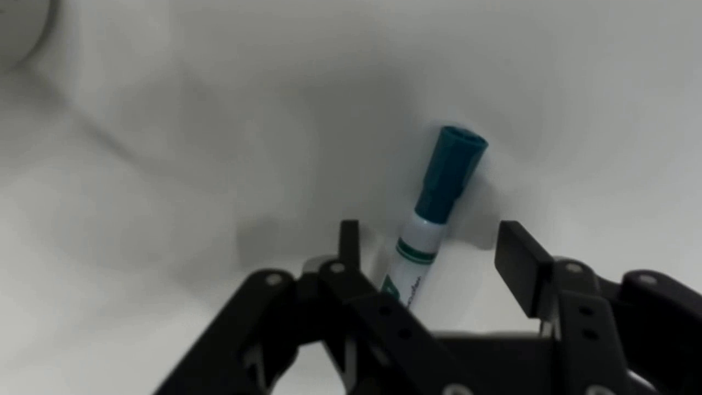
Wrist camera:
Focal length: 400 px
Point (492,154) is zero centimetres above the work surface.
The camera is fifteen centimetres above the work surface.
